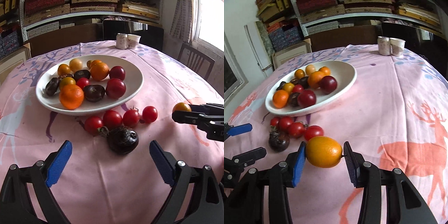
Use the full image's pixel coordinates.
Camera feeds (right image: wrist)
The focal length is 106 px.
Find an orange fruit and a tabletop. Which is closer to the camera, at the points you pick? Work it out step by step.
Orange fruit: at (324, 151), depth ≈ 10.0 cm
Tabletop: at (385, 103), depth ≈ 18.7 cm
Comparison: 10.0 < 18.7
Closer to the camera: orange fruit
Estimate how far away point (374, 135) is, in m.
0.15
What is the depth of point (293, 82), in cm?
29.5
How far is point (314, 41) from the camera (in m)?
1.06
